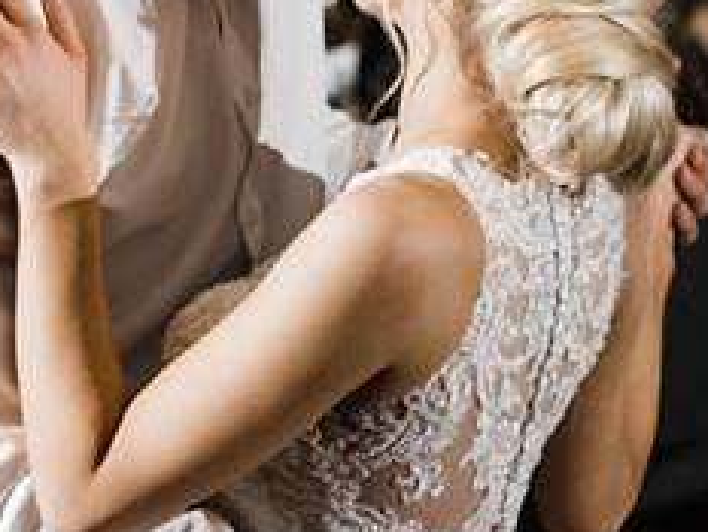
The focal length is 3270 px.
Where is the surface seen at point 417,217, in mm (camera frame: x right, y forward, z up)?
(38, 1977, 29)

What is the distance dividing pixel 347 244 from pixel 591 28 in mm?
196

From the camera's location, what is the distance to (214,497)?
83.5 inches

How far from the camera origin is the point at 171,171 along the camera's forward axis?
84.8 inches

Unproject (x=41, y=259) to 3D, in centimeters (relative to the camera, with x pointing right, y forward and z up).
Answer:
(-19, 195, 0)

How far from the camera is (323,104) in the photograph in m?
2.30

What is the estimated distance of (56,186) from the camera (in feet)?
6.36

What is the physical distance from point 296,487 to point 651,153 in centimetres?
31

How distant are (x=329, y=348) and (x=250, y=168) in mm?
301

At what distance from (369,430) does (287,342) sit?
13 cm

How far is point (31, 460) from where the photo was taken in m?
1.99

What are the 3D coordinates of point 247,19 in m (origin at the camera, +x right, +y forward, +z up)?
(-0.07, 2.22, 0.17)

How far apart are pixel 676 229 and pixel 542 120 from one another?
0.38 m

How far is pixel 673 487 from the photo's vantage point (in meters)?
3.81

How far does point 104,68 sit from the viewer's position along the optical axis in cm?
210

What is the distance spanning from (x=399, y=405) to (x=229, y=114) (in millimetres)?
265

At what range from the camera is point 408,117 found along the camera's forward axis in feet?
6.82

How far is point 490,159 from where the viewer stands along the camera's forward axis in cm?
205
